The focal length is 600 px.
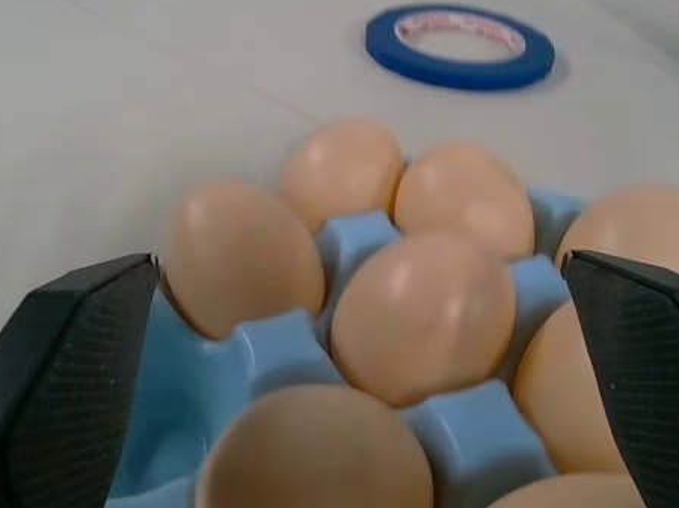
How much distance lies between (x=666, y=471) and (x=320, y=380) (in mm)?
83

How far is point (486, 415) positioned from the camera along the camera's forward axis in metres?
0.13

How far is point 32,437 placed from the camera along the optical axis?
0.06m

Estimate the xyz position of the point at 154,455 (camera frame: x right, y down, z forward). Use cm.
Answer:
(-4.6, 5.0, 14.8)

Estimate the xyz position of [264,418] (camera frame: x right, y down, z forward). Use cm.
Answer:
(-1.5, 3.2, 11.8)

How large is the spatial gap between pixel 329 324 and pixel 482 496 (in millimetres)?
60

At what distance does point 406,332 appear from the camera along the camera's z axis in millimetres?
144

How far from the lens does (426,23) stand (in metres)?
0.42

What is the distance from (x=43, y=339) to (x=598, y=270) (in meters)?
0.08

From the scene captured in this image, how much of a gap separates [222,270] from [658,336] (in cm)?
10.6

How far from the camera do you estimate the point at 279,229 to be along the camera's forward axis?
0.537ft

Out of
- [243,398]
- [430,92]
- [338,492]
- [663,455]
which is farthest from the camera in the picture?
[430,92]

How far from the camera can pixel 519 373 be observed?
0.491ft

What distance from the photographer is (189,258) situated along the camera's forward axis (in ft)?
0.52

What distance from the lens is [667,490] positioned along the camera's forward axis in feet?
0.25

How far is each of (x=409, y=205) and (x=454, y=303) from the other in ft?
0.16

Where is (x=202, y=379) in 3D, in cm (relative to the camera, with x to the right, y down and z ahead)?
(-3.4, 3.1, 14.9)

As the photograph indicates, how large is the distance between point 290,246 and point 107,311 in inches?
3.37

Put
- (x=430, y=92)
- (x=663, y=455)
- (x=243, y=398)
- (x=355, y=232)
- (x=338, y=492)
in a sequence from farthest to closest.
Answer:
(x=430, y=92)
(x=355, y=232)
(x=243, y=398)
(x=338, y=492)
(x=663, y=455)

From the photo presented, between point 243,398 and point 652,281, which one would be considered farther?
point 243,398

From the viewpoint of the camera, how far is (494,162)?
0.20 meters

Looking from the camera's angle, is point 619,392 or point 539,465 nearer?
point 619,392

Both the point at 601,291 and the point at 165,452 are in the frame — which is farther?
the point at 165,452
